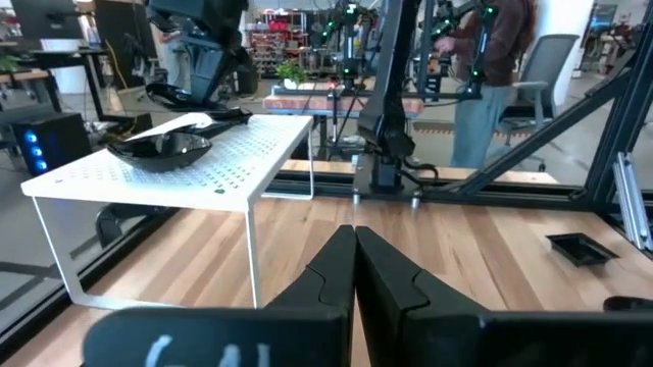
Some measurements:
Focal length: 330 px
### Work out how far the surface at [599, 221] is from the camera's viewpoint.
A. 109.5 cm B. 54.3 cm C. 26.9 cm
B.

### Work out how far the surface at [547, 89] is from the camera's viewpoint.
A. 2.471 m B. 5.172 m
A.

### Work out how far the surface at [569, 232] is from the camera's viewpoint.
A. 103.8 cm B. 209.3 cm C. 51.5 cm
C.

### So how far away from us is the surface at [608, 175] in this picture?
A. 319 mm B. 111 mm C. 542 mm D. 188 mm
C.

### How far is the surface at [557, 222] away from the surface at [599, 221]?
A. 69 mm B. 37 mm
A.

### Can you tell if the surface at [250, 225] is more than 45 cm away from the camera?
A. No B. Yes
A.

